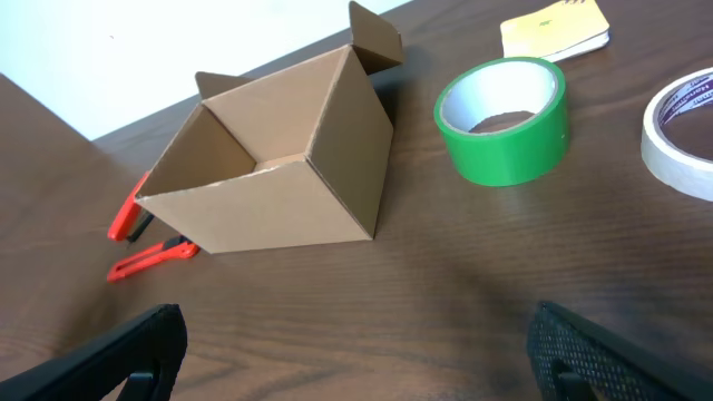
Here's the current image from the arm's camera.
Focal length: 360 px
**Looking at this photo, is the spot at x=67, y=322 or the spot at x=656, y=186 farther from where the picture was taken?**
the spot at x=67, y=322

**Depth reading at the spot at x=295, y=136?**
0.401m

**Let me know the depth of the spot at x=700, y=143.**
0.220m

**How far is the spot at x=656, y=186 from the spot at x=295, y=136?**
0.314m

**What is the depth value of the spot at x=399, y=260?**
0.269m

